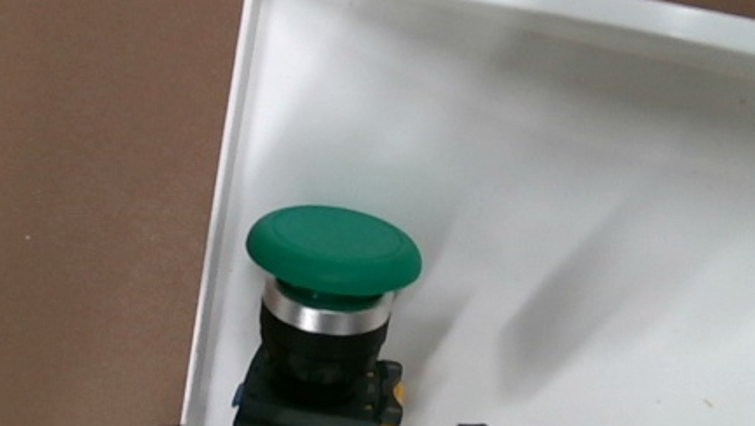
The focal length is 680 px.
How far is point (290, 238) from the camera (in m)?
0.158
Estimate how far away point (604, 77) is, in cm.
18.9
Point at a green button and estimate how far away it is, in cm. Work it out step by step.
Location: (319, 248)
Edges: (246, 244), (420, 257)
Apparent span = √((420 - 246)² + (257 - 244)²) = 174 px
Real span ≈ 4.1 cm
Depth = focal length · real span / apparent span = 680 · 4.1 / 174 = 16.0 cm
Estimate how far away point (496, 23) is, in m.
0.187
